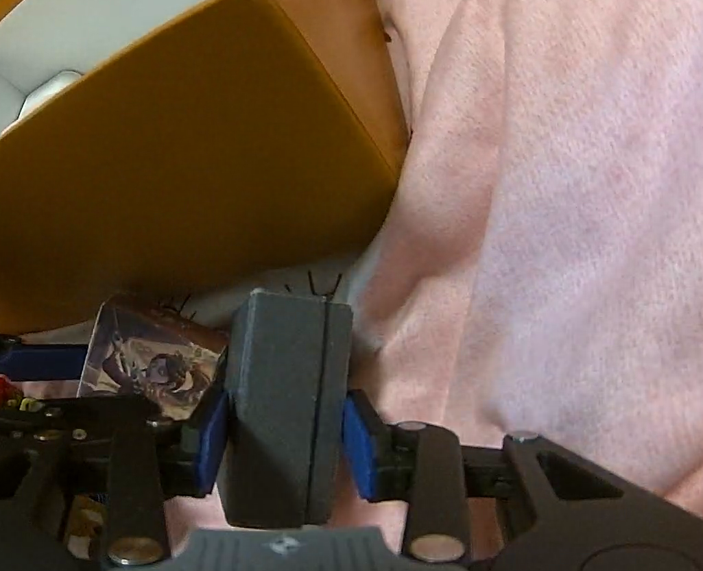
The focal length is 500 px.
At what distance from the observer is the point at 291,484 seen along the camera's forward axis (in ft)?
0.386

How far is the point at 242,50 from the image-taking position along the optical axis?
0.106 m

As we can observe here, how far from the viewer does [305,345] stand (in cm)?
12.4

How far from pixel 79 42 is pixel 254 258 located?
0.255 meters

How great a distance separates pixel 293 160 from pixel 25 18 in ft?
0.948

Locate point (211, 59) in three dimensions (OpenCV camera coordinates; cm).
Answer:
(-3.1, -5.2, 10.6)

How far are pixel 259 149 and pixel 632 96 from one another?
0.096 m

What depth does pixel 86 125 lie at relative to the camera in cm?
11.8

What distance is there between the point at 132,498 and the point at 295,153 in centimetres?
10.2

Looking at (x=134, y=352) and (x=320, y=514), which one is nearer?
(x=320, y=514)

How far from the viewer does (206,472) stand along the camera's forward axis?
0.091 meters

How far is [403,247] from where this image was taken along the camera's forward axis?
0.492ft

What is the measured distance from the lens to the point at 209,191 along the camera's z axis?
0.150m

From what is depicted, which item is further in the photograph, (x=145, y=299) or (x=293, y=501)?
(x=145, y=299)

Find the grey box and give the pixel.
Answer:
(287, 407)

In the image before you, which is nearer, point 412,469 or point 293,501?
point 412,469

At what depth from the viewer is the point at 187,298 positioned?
0.693 ft

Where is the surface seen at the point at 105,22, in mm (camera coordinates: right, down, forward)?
(-164, -183, 290)
